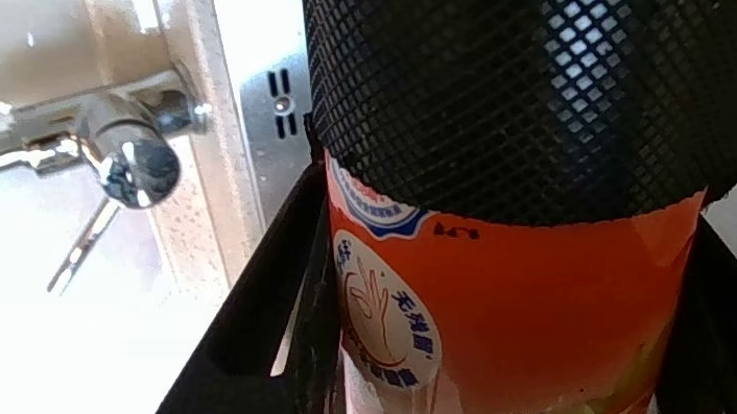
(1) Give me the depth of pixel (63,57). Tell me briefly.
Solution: Depth: 0.461 m.
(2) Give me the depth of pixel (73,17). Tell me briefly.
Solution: Depth: 0.457 m.
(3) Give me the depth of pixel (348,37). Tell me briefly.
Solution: Depth: 0.075 m.
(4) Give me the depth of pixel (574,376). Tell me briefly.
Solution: Depth: 0.089 m.
